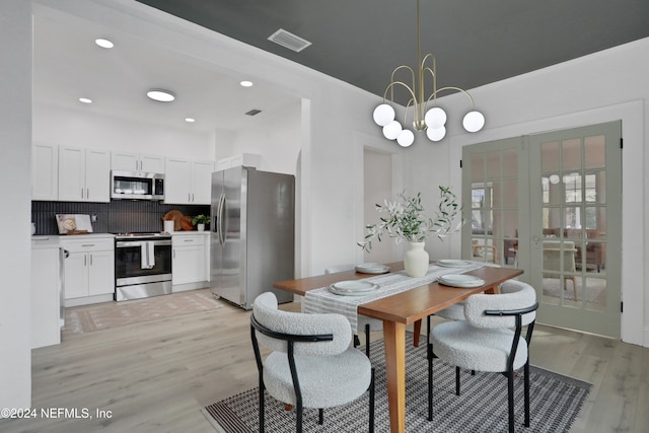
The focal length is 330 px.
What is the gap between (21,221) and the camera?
1.96 meters

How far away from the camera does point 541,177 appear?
11.7 feet

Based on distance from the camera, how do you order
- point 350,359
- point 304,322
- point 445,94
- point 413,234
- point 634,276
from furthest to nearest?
point 445,94 > point 634,276 > point 413,234 > point 350,359 > point 304,322

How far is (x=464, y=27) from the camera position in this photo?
107 inches

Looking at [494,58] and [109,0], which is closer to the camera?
[109,0]

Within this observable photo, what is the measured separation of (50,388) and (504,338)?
9.67 feet

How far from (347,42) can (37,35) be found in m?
2.68

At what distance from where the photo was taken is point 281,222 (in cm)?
445

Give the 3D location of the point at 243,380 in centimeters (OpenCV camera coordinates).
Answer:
(-58, 117, 237)

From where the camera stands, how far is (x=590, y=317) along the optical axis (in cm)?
325

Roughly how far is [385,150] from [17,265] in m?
3.88

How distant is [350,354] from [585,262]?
2962mm

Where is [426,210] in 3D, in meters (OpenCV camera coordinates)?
(1.38, -0.08, 4.51)

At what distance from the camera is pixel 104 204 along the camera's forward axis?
16.7 ft

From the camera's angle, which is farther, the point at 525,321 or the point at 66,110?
the point at 66,110

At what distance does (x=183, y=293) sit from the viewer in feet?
16.5

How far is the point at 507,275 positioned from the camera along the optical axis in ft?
7.93

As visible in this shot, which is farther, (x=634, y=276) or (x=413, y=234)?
(x=634, y=276)

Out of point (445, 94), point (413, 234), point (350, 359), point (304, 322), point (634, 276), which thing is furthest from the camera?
point (445, 94)

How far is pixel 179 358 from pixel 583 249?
3.91 metres

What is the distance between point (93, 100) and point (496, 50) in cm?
486

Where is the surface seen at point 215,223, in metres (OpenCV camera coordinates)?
(-1.55, 0.10, 4.73)

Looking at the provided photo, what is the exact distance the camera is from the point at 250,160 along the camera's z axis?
502cm
